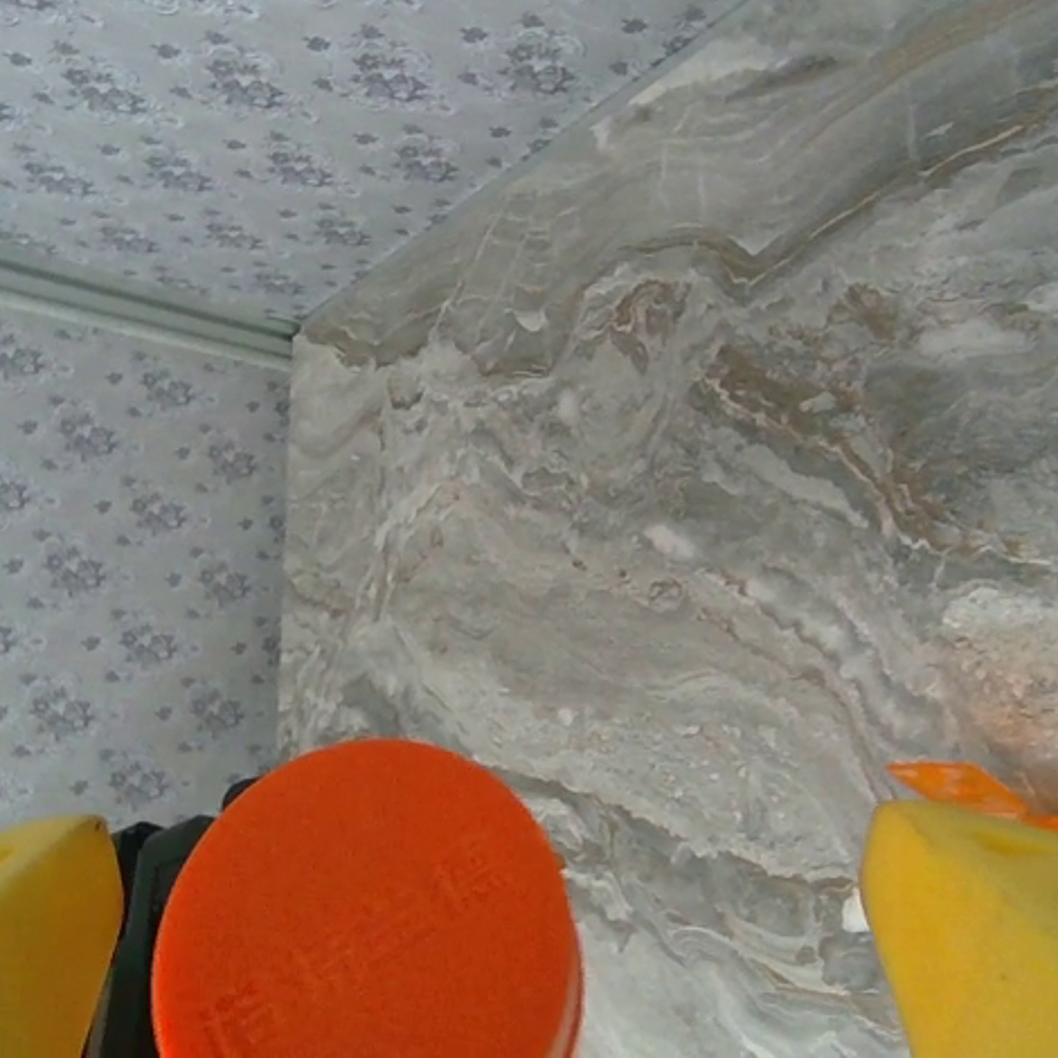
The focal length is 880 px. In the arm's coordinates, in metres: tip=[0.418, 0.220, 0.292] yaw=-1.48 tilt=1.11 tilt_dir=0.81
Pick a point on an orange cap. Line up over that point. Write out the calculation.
Orange cap: at (370, 910)
Where the gripper would land: right of the image
Error right in the image ≈ -0.019 m
Error up in the image ≈ -0.007 m
Image right, in the arm's axes = (cos(yaw), sin(yaw)) = (cos(-1.48), sin(-1.48)) = (0.091, -0.996)
Image up, in the arm's axes = (-sin(yaw), cos(yaw)) = (0.996, 0.091)
Move = error right · image right + error up · image up = -0.019 · (0.091, -0.996) + (-0.007) · (0.996, 0.091) = (-0.009, 0.018) m
New position = tip + move = (0.418, 0.220) + (-0.009, 0.018) = (0.409, 0.238) m
Length of the move = √((-0.009)² + 0.018²) = 0.02012 m
Lined up before the move (within 0.02 m)? 0.02012 ≥ 0.02, so no
